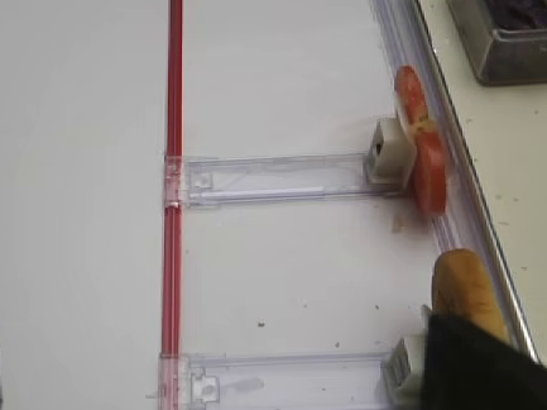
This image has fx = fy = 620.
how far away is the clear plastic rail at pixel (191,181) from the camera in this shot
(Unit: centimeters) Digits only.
40.7

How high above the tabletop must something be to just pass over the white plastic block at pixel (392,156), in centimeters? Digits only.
4.8

